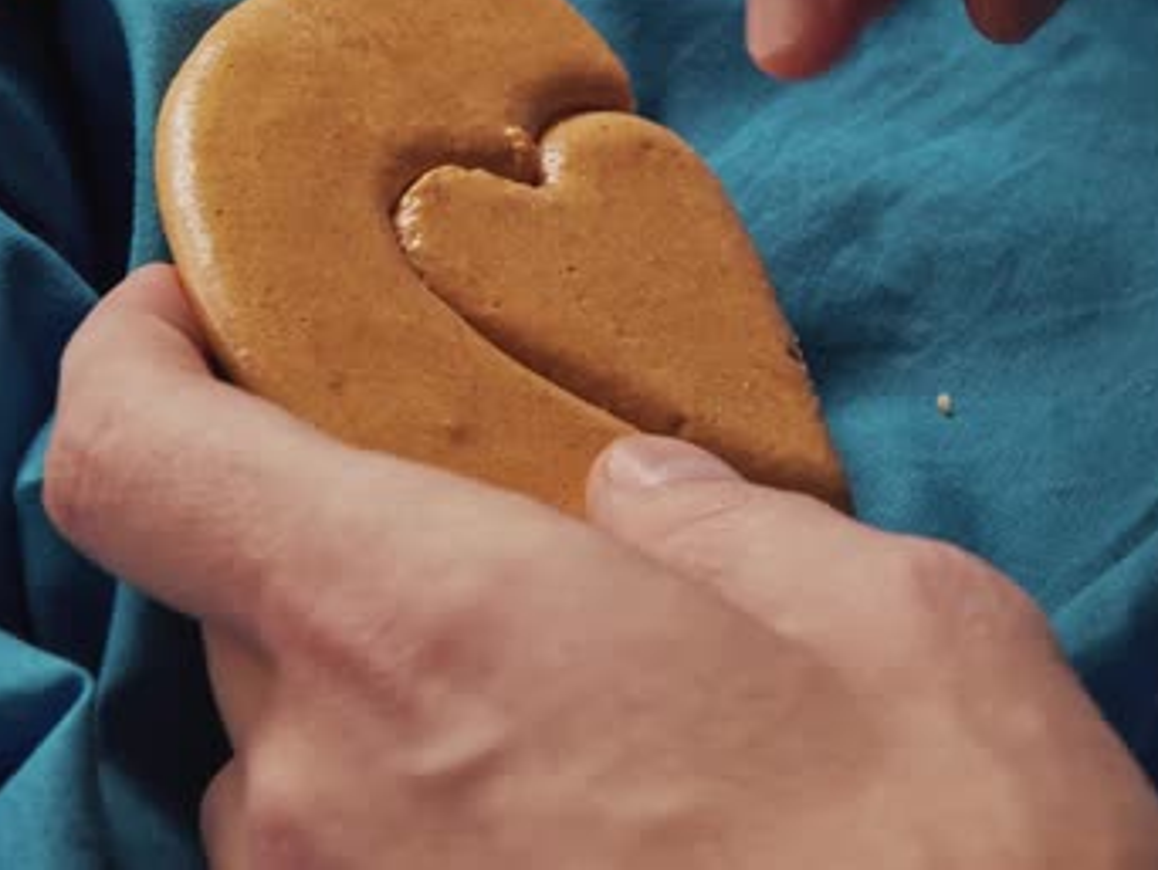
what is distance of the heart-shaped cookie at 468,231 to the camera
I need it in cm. The heart-shaped cookie at 468,231 sits about 39.2 centimetres away.
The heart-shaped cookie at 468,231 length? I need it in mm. Estimated 95 millimetres.
